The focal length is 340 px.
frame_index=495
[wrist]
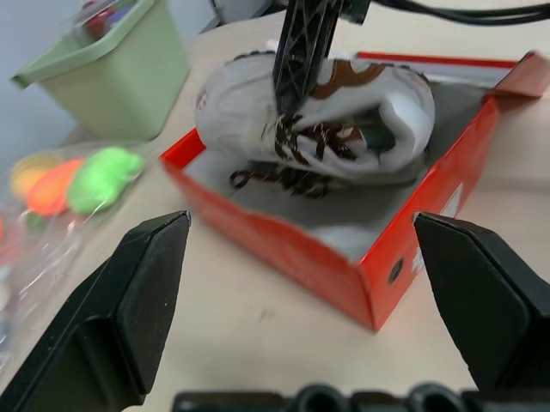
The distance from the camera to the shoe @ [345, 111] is 0.183 m.
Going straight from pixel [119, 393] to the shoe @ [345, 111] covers 0.163 m.
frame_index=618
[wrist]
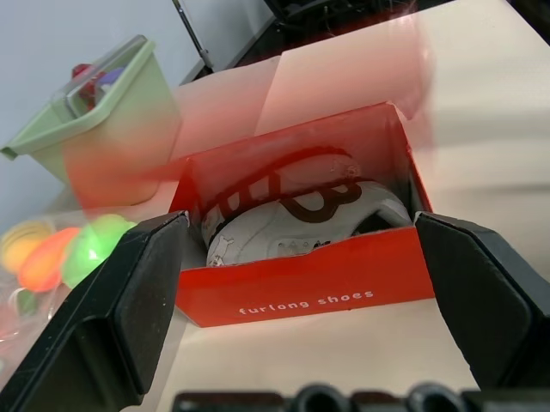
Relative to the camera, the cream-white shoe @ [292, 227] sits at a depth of 0.257 m.
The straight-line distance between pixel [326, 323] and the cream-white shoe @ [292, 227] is 0.074 m.
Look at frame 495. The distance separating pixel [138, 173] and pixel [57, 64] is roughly 0.163 m.
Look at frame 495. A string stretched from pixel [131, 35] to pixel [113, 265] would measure 0.474 m.
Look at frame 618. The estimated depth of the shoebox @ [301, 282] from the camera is 0.229 m.
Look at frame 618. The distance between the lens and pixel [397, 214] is 0.244 m.
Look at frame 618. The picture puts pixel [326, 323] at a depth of 0.239 m.
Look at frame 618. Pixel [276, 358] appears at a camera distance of 0.234 m.
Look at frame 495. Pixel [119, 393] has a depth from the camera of 0.066 m.
